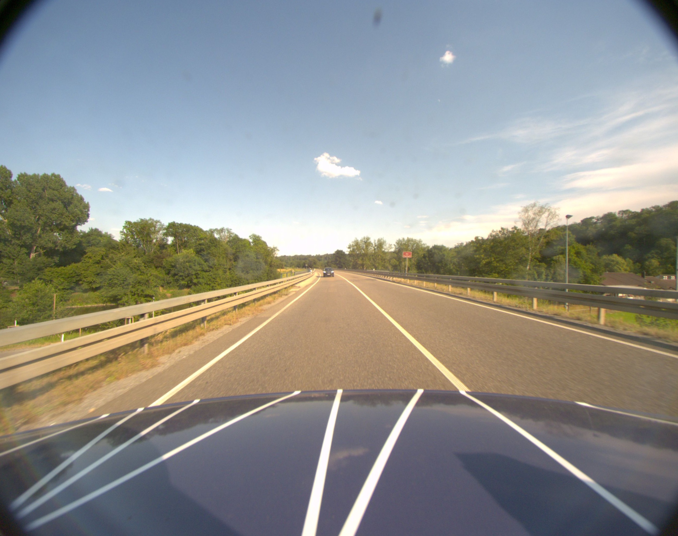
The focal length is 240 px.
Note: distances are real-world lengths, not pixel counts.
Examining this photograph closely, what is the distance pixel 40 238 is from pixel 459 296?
10506 centimetres

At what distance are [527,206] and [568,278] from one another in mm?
14869

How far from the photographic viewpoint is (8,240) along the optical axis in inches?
2575

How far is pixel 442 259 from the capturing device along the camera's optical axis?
190ft

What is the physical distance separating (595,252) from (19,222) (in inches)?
5106

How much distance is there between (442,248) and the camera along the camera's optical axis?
60767 mm

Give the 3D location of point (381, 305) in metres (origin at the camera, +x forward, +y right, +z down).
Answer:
(9.56, 1.64, 1.41)

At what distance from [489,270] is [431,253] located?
77.8 feet

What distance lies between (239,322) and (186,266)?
273 feet

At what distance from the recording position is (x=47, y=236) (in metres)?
65.3

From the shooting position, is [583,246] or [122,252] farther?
[122,252]

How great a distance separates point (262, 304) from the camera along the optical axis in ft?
36.6

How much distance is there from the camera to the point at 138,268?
72.8 meters

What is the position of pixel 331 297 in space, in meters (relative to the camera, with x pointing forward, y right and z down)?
(13.69, -0.50, 1.52)

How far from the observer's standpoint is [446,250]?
61155mm

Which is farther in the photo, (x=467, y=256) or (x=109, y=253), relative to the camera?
(x=109, y=253)

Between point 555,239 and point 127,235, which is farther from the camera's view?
point 127,235

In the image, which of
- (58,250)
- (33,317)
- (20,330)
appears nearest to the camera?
(20,330)

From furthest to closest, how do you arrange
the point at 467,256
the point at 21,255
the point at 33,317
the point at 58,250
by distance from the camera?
the point at 58,250 → the point at 21,255 → the point at 467,256 → the point at 33,317

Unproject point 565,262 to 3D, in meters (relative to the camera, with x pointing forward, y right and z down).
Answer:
(43.28, 41.03, -1.52)

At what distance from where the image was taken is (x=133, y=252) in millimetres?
78942

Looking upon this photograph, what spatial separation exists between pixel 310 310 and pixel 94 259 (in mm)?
90968

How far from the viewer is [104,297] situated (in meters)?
63.9
